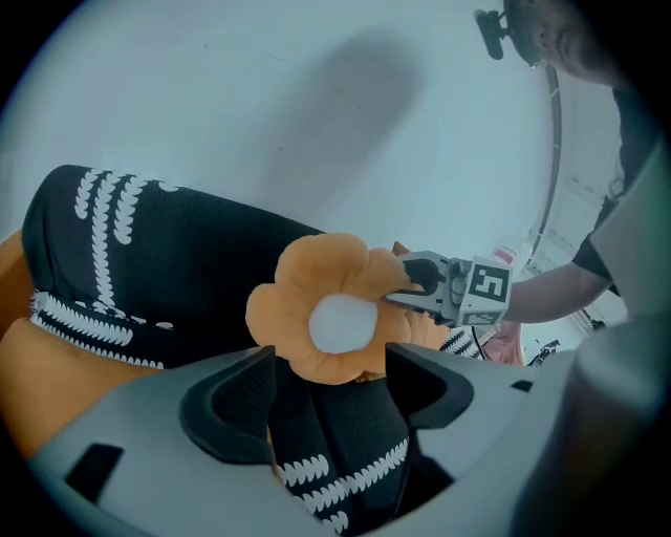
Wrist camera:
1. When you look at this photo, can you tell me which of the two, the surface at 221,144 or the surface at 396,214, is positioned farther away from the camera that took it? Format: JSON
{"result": "surface at 396,214"}
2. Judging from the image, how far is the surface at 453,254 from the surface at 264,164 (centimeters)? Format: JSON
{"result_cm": 88.9}
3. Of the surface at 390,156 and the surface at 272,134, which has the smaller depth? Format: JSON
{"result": "surface at 272,134"}
